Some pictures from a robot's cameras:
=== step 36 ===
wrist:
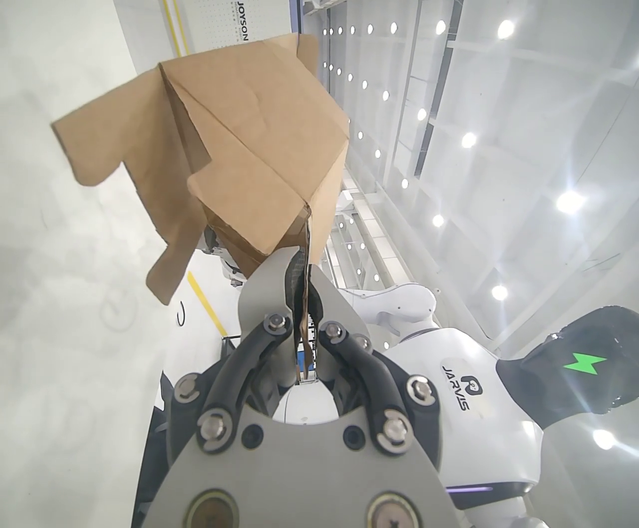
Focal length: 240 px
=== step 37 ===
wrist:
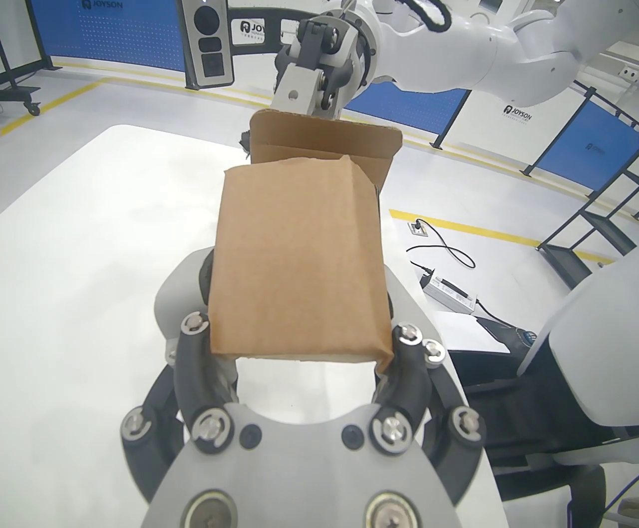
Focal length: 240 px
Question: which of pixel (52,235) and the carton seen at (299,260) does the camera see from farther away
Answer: Pixel (52,235).

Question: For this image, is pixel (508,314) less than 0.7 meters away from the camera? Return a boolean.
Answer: False

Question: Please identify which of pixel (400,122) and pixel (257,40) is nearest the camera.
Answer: Pixel (257,40).

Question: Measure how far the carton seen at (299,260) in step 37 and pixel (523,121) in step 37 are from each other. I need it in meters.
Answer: 4.064 meters.

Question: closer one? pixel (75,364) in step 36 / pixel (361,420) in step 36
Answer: Pixel (361,420) in step 36.

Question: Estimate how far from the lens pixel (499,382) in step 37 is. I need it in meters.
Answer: 0.583 meters.

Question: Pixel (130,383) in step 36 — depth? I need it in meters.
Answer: 0.325 meters.

